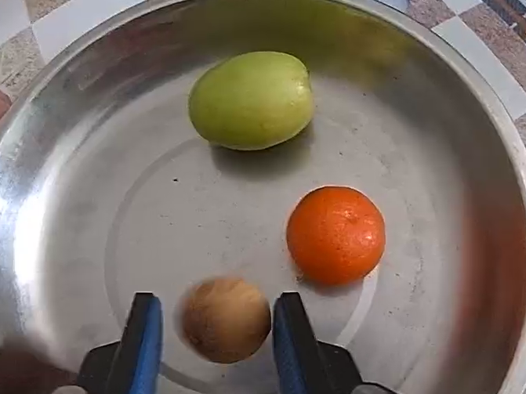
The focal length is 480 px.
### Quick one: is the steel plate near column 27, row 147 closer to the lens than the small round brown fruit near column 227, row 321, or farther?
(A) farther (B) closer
(A) farther

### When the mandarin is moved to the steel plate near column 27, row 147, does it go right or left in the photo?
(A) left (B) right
(A) left

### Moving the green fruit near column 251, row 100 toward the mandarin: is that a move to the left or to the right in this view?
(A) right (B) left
(A) right

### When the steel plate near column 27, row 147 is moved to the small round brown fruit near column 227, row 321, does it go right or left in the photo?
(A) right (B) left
(A) right

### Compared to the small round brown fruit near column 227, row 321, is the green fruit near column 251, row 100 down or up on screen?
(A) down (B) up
(B) up

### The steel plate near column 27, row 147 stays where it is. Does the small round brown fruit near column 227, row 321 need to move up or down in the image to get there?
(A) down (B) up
(B) up

